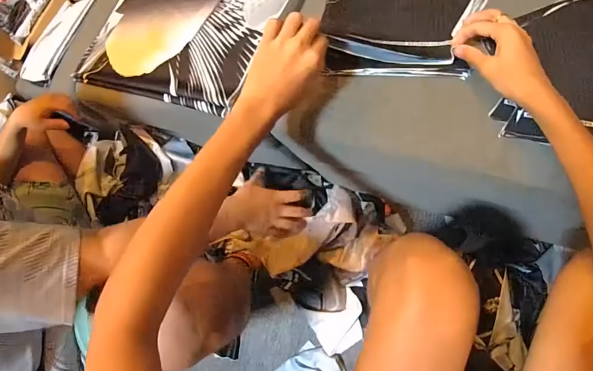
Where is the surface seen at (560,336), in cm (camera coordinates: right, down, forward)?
(22.7, 13.3, 23.2)

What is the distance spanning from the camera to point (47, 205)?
0.681m

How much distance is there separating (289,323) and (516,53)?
0.709 metres

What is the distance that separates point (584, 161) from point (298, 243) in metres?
0.565

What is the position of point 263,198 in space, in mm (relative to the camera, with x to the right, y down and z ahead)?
(-61, 24, 669)

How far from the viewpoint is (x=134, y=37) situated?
0.645 metres

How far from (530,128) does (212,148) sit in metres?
0.345

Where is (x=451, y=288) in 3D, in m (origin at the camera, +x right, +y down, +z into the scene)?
(0.124, 0.083, 0.264)

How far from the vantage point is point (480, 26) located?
0.324m

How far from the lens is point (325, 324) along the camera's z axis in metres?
0.736

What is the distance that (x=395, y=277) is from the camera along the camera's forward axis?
28.4cm

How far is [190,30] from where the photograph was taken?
1.868ft

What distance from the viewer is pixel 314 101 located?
450 millimetres

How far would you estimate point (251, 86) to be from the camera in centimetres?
37.0

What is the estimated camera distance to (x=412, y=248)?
0.290 m

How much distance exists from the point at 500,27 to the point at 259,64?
0.850ft

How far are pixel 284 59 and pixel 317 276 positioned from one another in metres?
0.519
